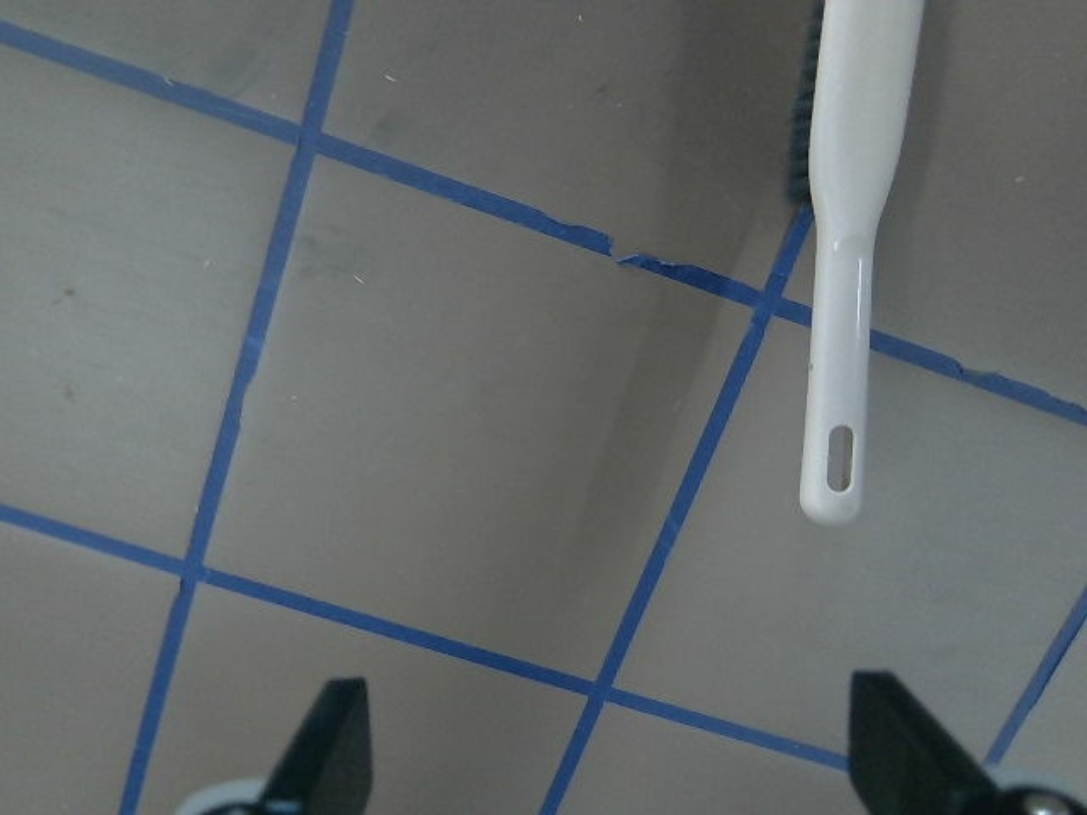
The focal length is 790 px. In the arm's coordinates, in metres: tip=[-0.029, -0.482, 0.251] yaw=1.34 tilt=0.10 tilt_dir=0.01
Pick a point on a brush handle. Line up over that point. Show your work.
Brush handle: pixel (870, 34)
Spot straight below the gripper: (560, 421)
Offset right in the image ≈ 0.124 m
Offset up in the image ≈ 0.169 m
Image right, in the arm's axes = (cos(yaw), sin(yaw)) = (cos(1.34), sin(1.34)) = (0.229, 0.973)
Image up, in the arm's axes = (-sin(yaw), cos(yaw)) = (-0.973, 0.229)
Move = offset right · image right + offset up · image up = 0.124 · (0.229, 0.973) + 0.169 · (-0.973, 0.229) = (-0.136, 0.159) m
Goal = tip + move = (-0.029, -0.482) + (-0.136, 0.159) = (-0.165, -0.323) m
Length of the move = √((-0.136)² + 0.159²) = 0.209 m
Lined up to begin with (within 0.02 m)? 0.209 ≥ 0.02, so no
